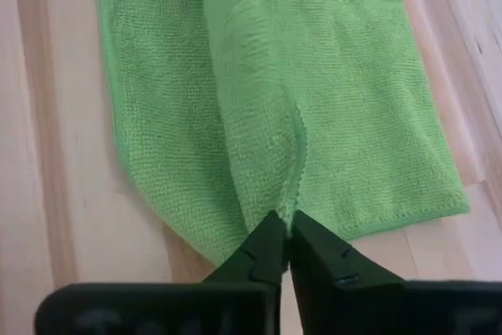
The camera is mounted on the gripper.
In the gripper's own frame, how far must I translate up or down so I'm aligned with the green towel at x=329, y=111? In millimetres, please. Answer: Up 27 mm.
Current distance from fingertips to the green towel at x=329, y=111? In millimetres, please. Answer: 81 mm.
